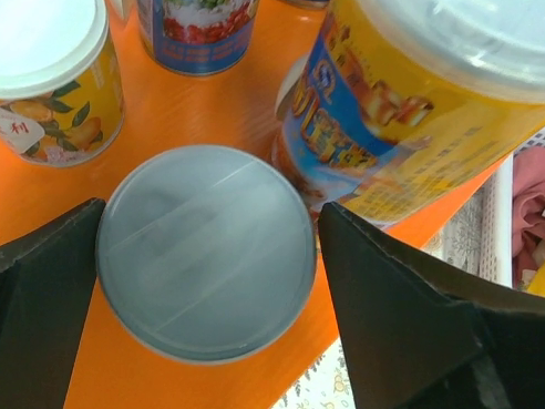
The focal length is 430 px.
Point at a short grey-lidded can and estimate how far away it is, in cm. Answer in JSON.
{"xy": [207, 254], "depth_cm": 12.8}
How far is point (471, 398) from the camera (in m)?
0.06
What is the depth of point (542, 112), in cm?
9.0
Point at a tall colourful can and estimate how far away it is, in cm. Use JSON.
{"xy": [439, 65], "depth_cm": 8.6}
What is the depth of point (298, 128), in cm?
14.1
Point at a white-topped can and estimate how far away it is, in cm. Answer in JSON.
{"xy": [18, 33], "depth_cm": 15.7}
